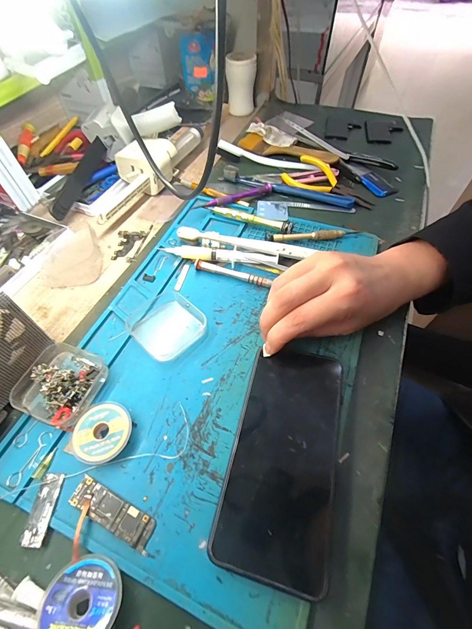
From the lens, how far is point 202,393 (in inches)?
9.81

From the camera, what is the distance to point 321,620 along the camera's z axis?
17.2 centimetres

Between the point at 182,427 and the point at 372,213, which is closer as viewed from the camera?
the point at 182,427

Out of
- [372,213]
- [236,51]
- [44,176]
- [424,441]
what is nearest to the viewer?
[372,213]

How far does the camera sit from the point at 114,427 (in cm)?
22.4

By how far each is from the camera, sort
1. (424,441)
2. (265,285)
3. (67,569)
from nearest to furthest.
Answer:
1. (67,569)
2. (265,285)
3. (424,441)

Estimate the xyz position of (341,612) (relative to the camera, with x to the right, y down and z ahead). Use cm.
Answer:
(6.3, 17.8, 17.3)

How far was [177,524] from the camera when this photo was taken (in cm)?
19.7

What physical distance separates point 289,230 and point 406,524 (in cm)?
42.5

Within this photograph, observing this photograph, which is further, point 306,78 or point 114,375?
point 306,78

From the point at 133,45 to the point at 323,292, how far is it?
65.1 cm

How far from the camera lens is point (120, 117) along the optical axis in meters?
0.394

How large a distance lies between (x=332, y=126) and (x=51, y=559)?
2.119ft

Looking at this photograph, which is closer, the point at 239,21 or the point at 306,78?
the point at 239,21

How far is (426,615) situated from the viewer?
31.6cm

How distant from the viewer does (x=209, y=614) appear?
0.172 m

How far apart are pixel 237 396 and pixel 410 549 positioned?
1.110 ft

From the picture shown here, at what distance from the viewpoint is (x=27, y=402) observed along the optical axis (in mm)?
241

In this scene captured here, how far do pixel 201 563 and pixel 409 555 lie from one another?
0.330m

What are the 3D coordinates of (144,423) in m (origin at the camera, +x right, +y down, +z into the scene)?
(-0.075, 0.090, 0.235)

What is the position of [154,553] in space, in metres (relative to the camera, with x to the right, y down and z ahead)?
(-0.053, 0.157, 0.188)

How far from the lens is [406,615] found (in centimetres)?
32.2

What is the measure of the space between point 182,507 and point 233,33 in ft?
2.269
